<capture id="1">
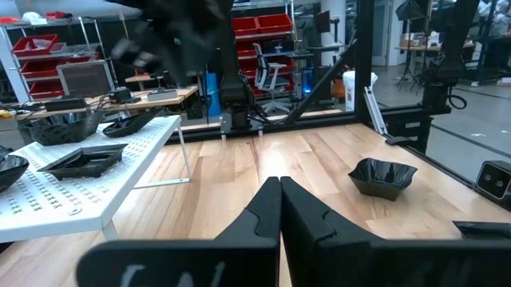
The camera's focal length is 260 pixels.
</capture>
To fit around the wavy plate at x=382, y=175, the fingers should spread 6.0cm.
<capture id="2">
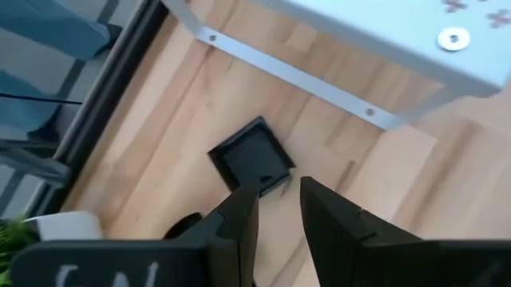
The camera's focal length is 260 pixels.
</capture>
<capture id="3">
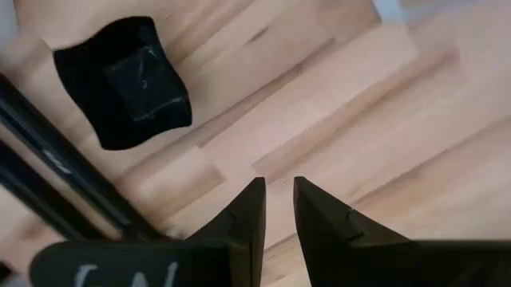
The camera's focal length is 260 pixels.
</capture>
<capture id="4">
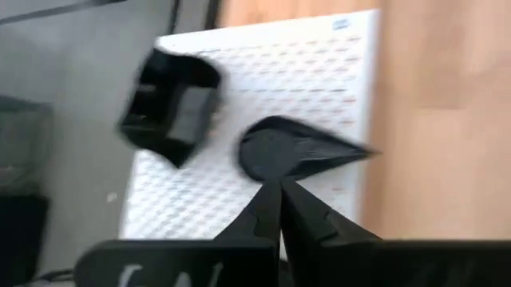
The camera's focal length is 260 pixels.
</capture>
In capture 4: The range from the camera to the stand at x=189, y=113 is 20.3cm.
